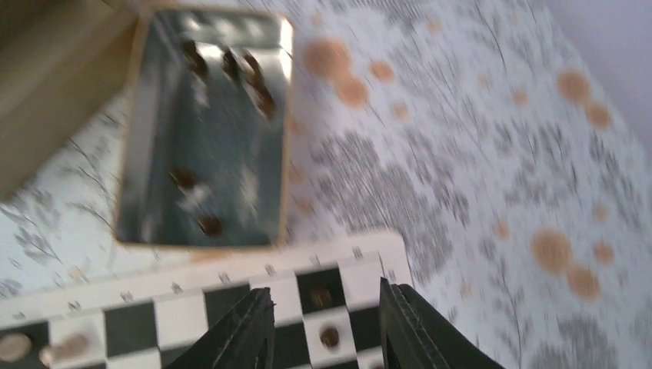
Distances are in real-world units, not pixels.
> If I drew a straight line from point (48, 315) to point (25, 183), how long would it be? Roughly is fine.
11 cm.
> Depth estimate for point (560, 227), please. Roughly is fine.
31 cm.
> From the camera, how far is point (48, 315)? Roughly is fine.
25 cm.
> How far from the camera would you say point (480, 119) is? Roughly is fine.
33 cm.
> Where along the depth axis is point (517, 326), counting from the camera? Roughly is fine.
29 cm.
